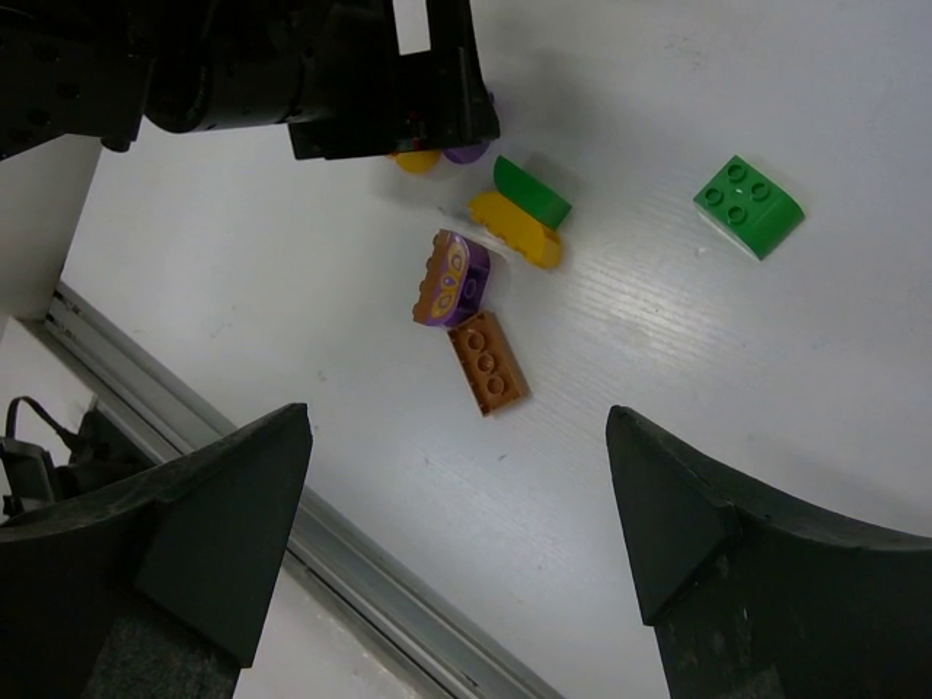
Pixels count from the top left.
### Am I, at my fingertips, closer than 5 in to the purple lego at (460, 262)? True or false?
False

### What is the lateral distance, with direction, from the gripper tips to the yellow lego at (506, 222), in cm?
From here, 2.1 cm right.

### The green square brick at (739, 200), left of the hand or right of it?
I'd say right.

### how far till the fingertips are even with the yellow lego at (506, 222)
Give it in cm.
The yellow lego at (506, 222): 20.2 cm.

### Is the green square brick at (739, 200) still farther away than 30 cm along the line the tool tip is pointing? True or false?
False

